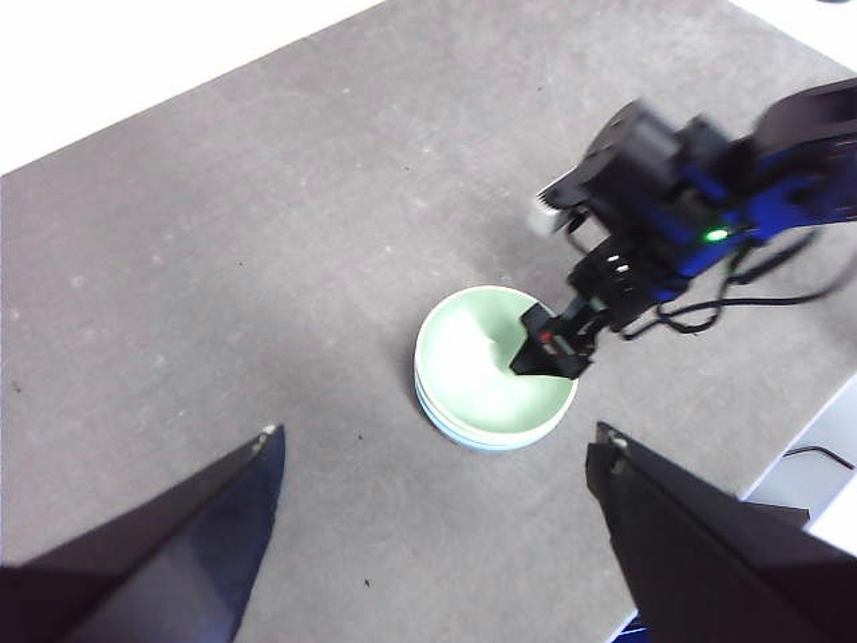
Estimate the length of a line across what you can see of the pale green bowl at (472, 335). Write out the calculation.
True size ≈ 15.4 cm
Opposite edges: (454, 293), (526, 442)
Size in pixels = √((526 − 454)² + (442 − 293)²) = 165 px
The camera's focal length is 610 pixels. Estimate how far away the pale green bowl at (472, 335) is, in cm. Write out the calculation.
Depth = focal length × true size ÷ size in pixels = 610 × 15.4 ÷ 165 = 56.9 cm
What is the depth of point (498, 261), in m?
0.670
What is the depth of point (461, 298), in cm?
57.2
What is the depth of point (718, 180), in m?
0.355
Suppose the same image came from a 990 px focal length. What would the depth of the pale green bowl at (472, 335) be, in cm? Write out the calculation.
Depth = focal length × true size ÷ size in pixels = 990 × 15.4 ÷ 165 = 92.4 cm
